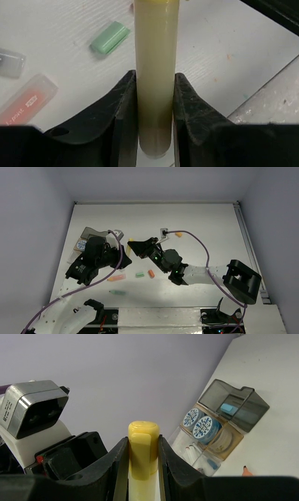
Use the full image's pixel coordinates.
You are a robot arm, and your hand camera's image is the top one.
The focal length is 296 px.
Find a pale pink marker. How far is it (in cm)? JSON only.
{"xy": [23, 98], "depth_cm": 29.2}
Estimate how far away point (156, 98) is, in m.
0.107
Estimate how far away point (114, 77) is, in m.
0.341
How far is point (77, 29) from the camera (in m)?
0.326
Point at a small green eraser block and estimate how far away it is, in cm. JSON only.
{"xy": [109, 37], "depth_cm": 32.4}
